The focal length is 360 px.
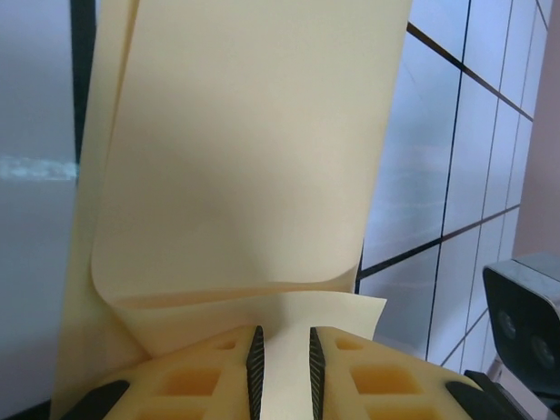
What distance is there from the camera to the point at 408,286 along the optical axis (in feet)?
0.611

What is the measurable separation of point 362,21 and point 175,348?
112 millimetres

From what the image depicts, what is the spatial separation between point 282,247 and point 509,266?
8.4cm

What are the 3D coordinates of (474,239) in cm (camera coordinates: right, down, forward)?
(15.3, 2.3, 28.0)

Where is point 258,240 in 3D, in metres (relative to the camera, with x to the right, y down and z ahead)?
(-0.006, 0.008, 0.094)

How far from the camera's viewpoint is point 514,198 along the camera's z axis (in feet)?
1.303

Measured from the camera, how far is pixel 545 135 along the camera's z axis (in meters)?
0.460

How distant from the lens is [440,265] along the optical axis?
0.728 ft

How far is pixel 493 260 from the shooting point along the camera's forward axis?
1.152 feet

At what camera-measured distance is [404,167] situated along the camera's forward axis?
0.160 meters

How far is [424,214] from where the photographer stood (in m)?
0.187

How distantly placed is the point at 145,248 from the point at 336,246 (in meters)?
0.070

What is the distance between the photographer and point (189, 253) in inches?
3.08

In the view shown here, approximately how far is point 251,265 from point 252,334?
1.7 centimetres

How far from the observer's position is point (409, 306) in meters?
0.192

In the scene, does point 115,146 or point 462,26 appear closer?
point 115,146

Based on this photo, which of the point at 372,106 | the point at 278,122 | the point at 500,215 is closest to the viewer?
the point at 278,122

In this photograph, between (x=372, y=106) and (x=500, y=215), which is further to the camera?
(x=500, y=215)

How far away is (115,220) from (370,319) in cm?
10.3

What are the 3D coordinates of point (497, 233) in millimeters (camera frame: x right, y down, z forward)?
(215, 23, 352)

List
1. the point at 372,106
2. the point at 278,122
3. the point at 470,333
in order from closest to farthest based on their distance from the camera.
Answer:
the point at 278,122, the point at 372,106, the point at 470,333

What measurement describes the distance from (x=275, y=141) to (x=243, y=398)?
61 millimetres

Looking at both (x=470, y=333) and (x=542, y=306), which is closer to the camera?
(x=542, y=306)
